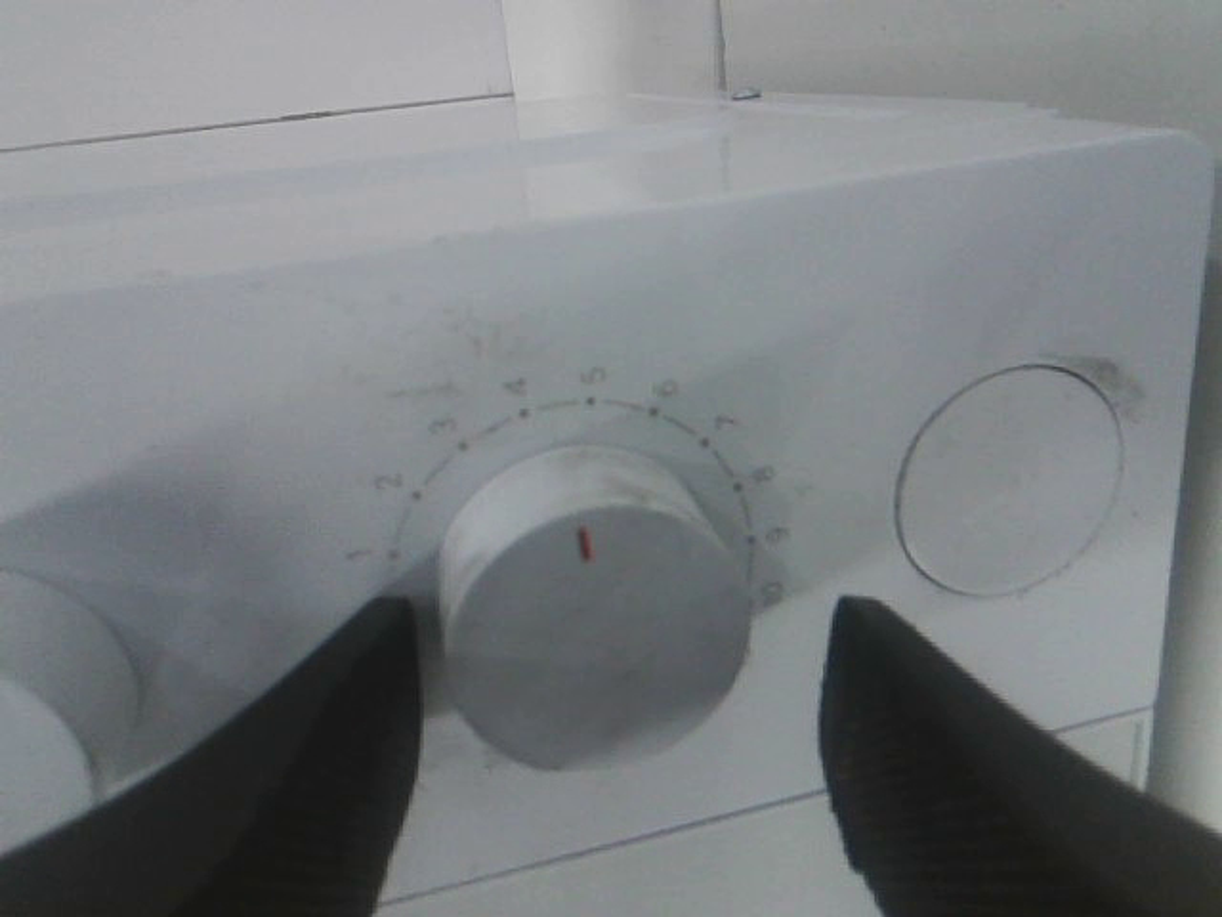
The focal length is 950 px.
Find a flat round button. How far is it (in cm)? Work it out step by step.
Location: (1005, 482)
Endpoints: (919, 572), (1101, 389)
Apparent span = √((1101 − 919)² + (572 − 389)²) = 258 px
Real span ≈ 3.6 cm
Distance = focal length × real span / apparent span = 950 × 3.6 / 258 = 13.3 cm
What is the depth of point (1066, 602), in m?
0.15
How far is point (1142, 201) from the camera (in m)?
0.13
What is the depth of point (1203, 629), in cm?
16.7
